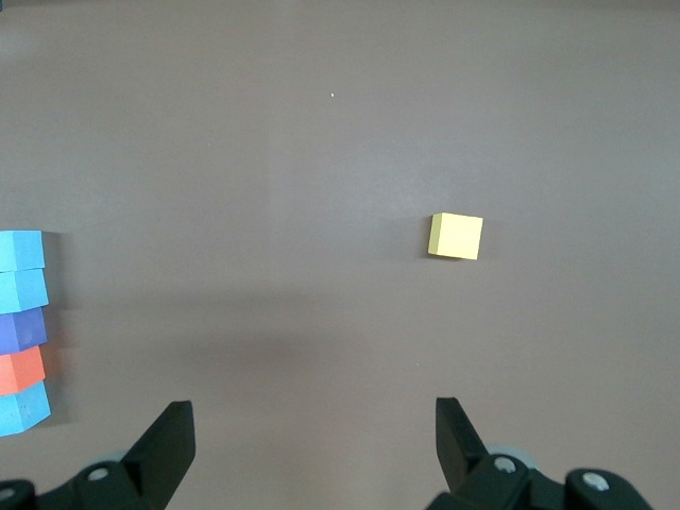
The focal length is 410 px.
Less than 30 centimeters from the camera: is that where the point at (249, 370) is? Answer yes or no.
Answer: no
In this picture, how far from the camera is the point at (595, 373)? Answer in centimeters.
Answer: That's 67.5 centimeters.
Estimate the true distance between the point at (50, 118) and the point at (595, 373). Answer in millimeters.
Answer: Looks like 964 millimeters.
